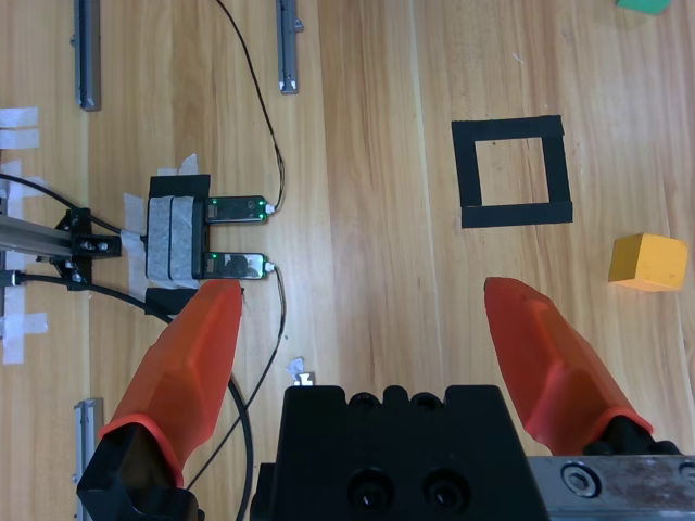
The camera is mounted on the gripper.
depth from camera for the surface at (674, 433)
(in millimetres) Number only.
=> 369
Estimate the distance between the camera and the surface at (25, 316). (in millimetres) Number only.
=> 384
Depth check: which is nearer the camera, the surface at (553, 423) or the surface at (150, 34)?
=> surface at (553, 423)
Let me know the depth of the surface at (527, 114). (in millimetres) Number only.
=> 396
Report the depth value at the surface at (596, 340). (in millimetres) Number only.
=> 377
